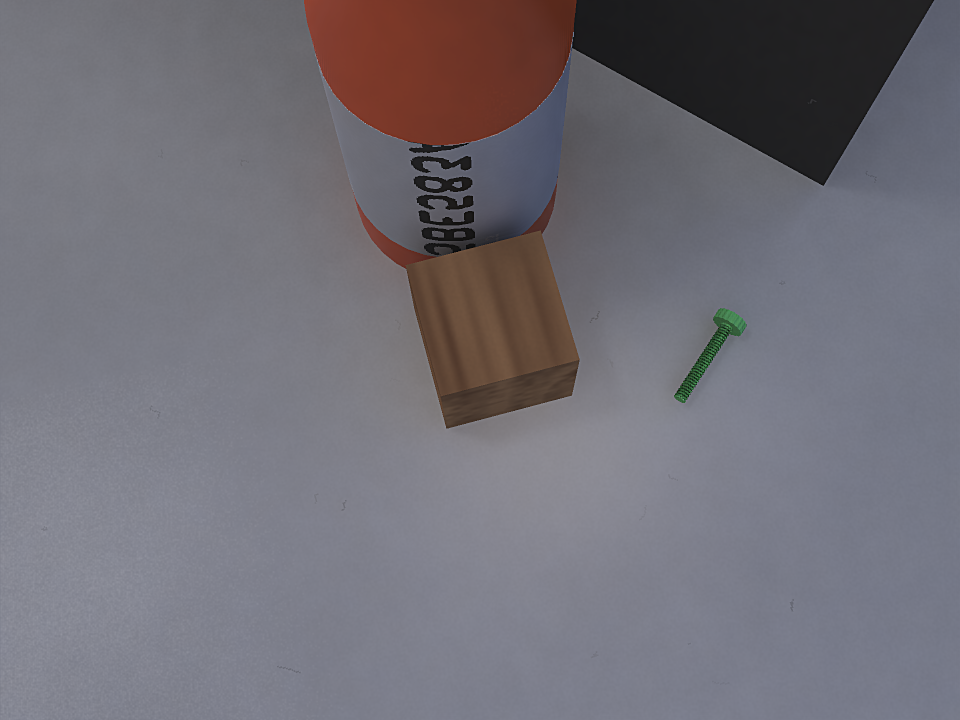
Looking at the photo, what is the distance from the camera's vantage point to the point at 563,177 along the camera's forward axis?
11.88 inches

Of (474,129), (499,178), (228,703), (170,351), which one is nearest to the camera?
(474,129)

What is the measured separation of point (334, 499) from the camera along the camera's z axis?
28.1 centimetres

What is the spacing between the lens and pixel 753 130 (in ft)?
0.97

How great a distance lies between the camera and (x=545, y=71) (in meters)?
0.22

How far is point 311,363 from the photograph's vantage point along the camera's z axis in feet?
0.95

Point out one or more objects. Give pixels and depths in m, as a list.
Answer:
- bolt (725, 328): 0.286 m

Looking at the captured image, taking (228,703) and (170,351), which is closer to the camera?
(228,703)

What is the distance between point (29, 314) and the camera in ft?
0.96

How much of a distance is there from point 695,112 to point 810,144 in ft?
0.10

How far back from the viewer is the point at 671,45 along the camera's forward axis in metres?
0.28

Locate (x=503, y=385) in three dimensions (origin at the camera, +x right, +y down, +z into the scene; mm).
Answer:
(5, 5, 263)

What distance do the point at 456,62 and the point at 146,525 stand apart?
130 millimetres

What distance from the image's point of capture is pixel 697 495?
0.28 m

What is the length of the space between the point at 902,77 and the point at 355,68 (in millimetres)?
154

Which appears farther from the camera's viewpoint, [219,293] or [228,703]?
[219,293]

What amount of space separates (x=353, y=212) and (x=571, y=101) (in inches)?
2.29

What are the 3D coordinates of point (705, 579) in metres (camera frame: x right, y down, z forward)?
(0.048, 0.047, 0.276)
